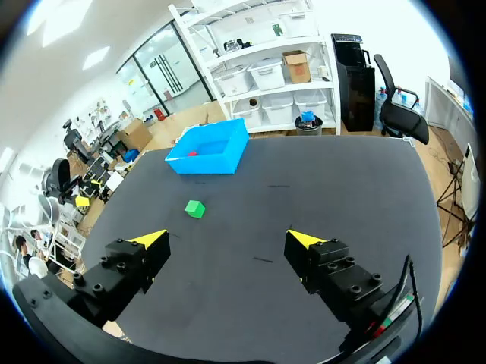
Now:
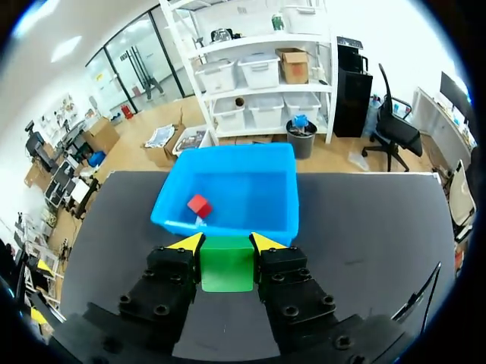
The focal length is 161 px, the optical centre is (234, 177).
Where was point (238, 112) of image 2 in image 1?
[253, 111]
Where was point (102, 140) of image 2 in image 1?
[136, 139]
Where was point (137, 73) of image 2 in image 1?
[167, 78]
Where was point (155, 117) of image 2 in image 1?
[185, 119]
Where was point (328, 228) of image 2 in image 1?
[263, 165]
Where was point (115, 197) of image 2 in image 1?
[148, 164]
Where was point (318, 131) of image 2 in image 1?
[326, 125]
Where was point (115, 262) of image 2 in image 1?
[140, 197]
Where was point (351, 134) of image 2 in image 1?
[363, 128]
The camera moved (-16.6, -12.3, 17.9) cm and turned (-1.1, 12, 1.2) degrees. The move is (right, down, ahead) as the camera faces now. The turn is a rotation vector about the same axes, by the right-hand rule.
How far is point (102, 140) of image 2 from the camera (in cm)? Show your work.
Match in image 1: (136, 139)
Lens distortion: too large to triangulate
Estimated depth ≈ 229.7 cm
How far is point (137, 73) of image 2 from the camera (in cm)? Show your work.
Match in image 1: (167, 78)
Lens distortion: too large to triangulate
Estimated depth ≈ 256.6 cm
